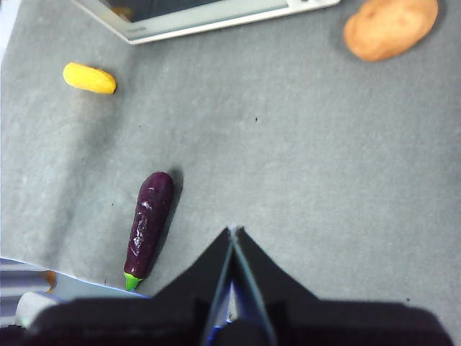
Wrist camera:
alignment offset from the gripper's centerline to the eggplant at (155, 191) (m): left: 0.109; down: 0.113
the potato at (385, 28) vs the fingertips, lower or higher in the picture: higher
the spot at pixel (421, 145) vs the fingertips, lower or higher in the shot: higher
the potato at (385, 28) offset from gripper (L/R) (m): right: 0.152
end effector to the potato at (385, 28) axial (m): 0.248
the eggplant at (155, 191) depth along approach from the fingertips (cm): 28.9
